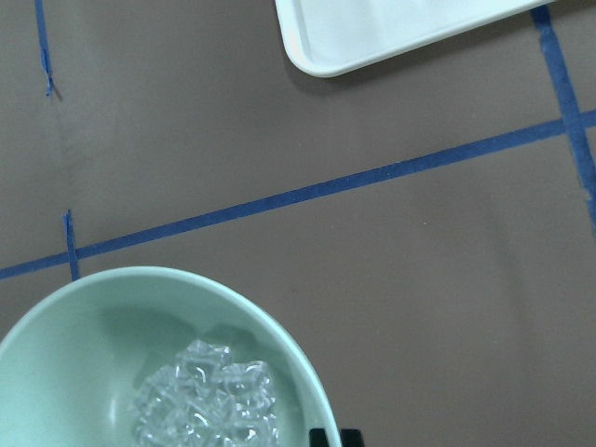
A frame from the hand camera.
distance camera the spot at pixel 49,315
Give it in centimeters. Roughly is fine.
approx. 18 cm

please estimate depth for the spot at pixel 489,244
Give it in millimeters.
approx. 276 mm

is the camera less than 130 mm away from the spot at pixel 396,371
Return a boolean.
false

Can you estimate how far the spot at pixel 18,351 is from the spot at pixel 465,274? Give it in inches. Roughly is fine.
approx. 10 in

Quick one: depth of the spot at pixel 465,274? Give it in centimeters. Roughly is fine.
approx. 28 cm

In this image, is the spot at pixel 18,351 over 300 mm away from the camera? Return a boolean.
false

